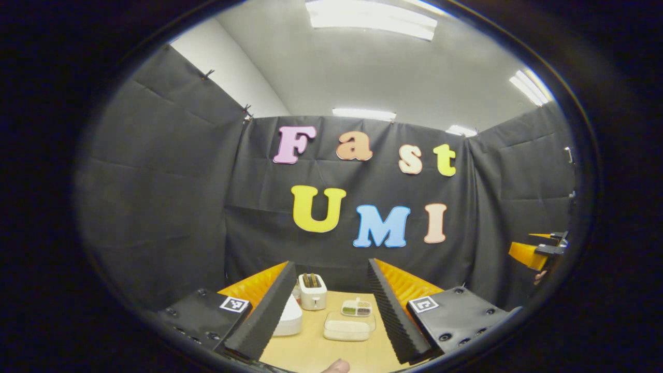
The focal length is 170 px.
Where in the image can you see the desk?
(311, 352)

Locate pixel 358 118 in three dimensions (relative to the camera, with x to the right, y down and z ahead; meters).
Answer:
(0.217, -0.663, 1.237)

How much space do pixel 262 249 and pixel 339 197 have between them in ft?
2.255

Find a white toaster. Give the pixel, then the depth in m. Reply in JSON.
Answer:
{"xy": [313, 291], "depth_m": 0.682}

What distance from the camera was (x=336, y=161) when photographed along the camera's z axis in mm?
1156

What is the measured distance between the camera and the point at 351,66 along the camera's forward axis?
78.33 inches

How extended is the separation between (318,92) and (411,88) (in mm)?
1852

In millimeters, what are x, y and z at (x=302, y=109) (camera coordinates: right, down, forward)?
(-726, -2261, 3597)

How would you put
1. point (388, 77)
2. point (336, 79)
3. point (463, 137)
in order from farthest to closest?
point (336, 79)
point (388, 77)
point (463, 137)

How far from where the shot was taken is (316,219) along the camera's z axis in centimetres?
106.4

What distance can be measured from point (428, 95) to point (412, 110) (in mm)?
609

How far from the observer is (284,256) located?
1.023 meters

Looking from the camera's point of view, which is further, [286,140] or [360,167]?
[286,140]

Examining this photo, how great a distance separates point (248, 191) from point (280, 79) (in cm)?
297.7

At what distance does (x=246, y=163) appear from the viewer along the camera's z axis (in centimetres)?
122.4

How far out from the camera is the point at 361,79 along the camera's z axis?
2.262 metres

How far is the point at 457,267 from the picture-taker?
0.775 m

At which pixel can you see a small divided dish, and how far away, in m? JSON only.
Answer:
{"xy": [356, 309], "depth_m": 0.672}

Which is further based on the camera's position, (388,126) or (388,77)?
(388,77)

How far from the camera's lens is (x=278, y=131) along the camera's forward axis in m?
1.295
